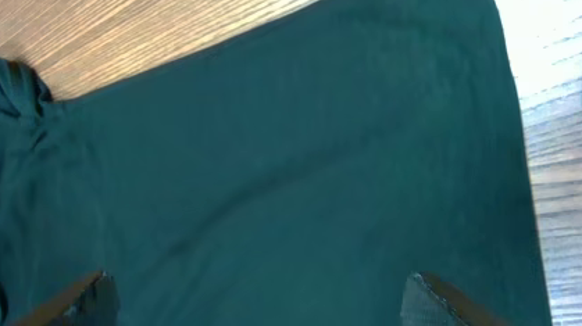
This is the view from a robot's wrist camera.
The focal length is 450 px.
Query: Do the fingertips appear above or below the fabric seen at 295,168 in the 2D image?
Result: Below.
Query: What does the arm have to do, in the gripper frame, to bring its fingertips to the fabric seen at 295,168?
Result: Right 2.6 centimeters, down 9.5 centimeters, forward 22.4 centimeters.
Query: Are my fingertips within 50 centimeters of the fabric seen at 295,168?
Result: Yes.
